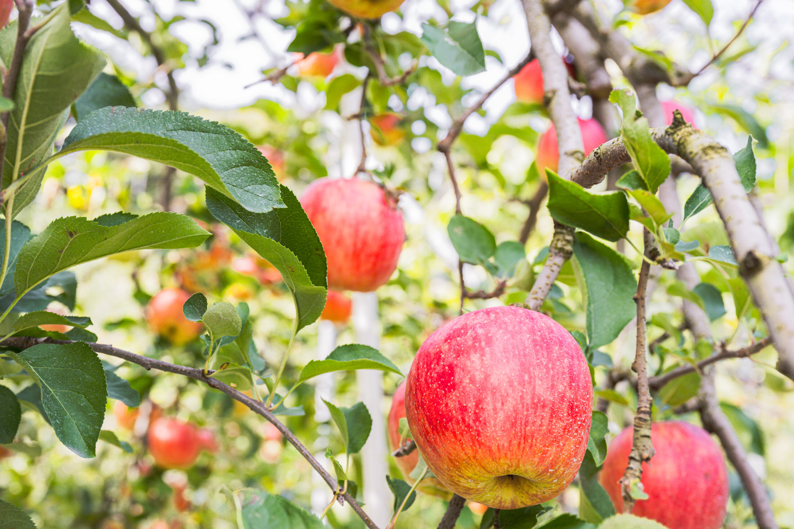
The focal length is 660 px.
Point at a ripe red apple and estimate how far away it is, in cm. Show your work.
Location: (501, 406)
Opposite edges: (482, 309), (522, 506)
Size in the image = sqrt((522 - 482)**2 + (506 - 309)**2) = 201 px
Actual size ~ 8.5 cm
Distance = focal length * actual size / size in the image = 660 * 8.5 / 201 = 27.9 cm
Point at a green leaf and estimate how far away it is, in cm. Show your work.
Location: (183, 151)
Opposite edges: (84, 119), (278, 182)
Size in the image = sqrt((278 - 84)**2 + (182 - 119)**2) = 204 px
Actual size ~ 7.9 cm
Distance = focal length * actual size / size in the image = 660 * 7.9 / 204 = 25.6 cm
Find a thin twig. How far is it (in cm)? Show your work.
Location: (641, 393)
Opposite edges: (630, 511), (646, 228)
Size in the image = sqrt((646 - 630)**2 + (511 - 228)**2) = 283 px
Actual size ~ 13.1 cm
Distance = focal length * actual size / size in the image = 660 * 13.1 / 283 = 30.6 cm
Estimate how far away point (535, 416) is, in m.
0.27
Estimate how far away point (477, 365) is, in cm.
28.0
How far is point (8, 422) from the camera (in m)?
0.32
